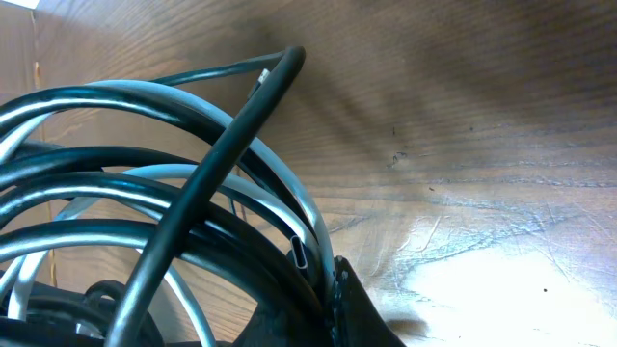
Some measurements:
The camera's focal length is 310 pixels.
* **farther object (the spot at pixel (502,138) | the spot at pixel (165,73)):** spot at pixel (165,73)
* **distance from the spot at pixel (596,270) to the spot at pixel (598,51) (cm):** 10.3
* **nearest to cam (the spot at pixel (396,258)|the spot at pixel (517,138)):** spot at pixel (517,138)
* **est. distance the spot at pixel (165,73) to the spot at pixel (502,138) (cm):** 37.9
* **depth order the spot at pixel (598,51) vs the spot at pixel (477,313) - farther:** spot at pixel (477,313)
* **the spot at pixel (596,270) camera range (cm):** 14.9
